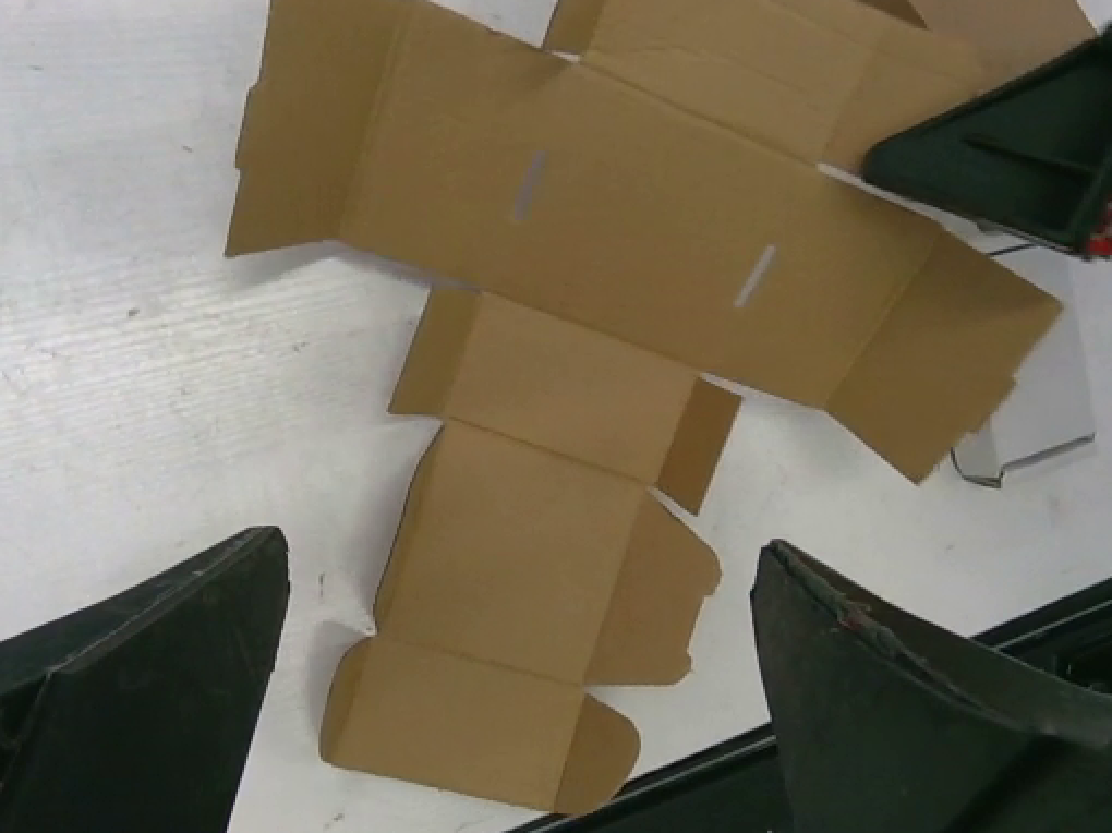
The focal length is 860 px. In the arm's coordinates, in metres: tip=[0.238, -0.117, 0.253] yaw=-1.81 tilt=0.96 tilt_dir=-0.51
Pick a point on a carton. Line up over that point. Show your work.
Carton: pixel (541, 578)
Going straight down, the gripper lands at: (344, 504)
Error right in the image ≈ 0.082 m
Error up in the image ≈ -0.032 m
Image right, in the arm's axes = (cos(yaw), sin(yaw)) = (cos(-1.81), sin(-1.81)) = (-0.237, -0.972)
Image up, in the arm's axes = (-sin(yaw), cos(yaw)) = (0.972, -0.237)
Move = error right * image right + error up * image up = 0.082 * (-0.237, -0.972) + (-0.032) * (0.972, -0.237) = (-0.051, -0.072) m
New position = tip + move = (0.238, -0.117) + (-0.051, -0.072) = (0.187, -0.189) m
Distance to move = sqrt((-0.051)^2 + (-0.072)^2) = 0.088 m
Already lined up (within 0.02 m)? 0.088 >= 0.02, so no
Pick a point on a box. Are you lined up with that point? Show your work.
Box: pixel (629, 190)
Going straight down, the gripper lands at: (344, 504)
Error right in the image ≈ 0.098 m
Error up in the image ≈ 0.125 m
Image right, in the arm's axes = (cos(yaw), sin(yaw)) = (cos(-1.81), sin(-1.81)) = (-0.237, -0.972)
Image up, in the arm's axes = (-sin(yaw), cos(yaw)) = (0.972, -0.237)
Move = error right * image right + error up * image up = 0.098 * (-0.237, -0.972) + 0.125 * (0.972, -0.237) = (0.098, -0.125) m
New position = tip + move = (0.238, -0.117) + (0.098, -0.125) = (0.336, -0.242) m
Distance to move = sqrt(0.098^2 + (-0.125)^2) = 0.159 m
Lined up (within 0.02 m)? 0.159 >= 0.02, so no
